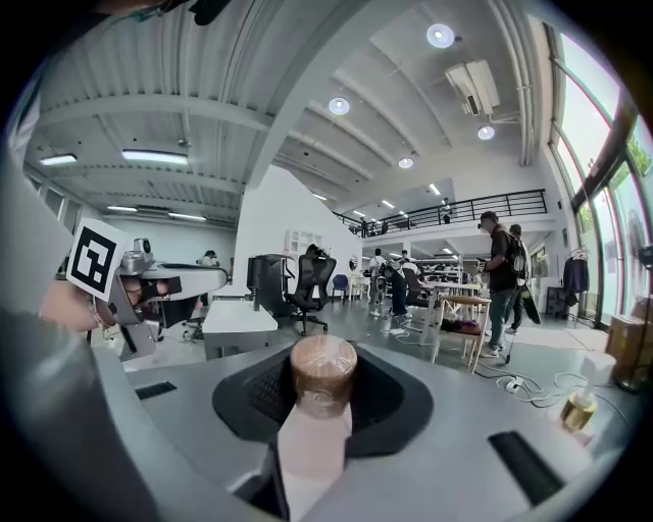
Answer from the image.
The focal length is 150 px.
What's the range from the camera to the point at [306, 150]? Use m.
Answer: 5.572 m.
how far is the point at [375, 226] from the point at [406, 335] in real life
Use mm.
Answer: Best guess: 6994 mm.
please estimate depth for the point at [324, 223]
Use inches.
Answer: 176.3 in, roughly.
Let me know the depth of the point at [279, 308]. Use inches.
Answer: About 98.8 in from the camera.
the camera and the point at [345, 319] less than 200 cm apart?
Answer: Nope
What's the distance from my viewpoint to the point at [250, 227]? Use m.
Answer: Maybe 2.678 m.
